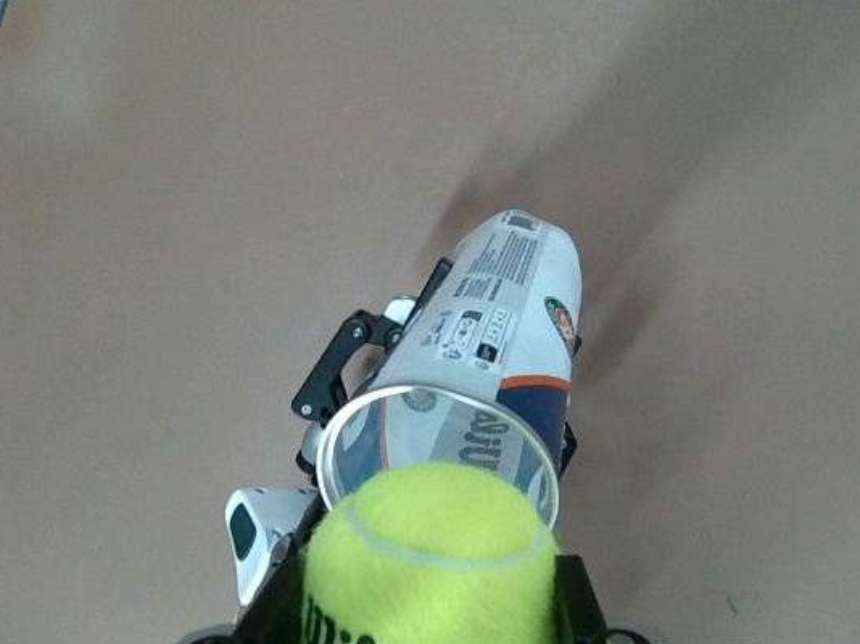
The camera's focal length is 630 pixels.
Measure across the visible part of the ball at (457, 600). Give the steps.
Physical size ≈ 5.4 cm
Endpoints: (303, 600), (553, 600)
Size in the image = 553 - 303 = 250 px
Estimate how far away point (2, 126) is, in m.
0.42
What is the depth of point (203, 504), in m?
0.53
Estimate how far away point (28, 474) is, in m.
0.57
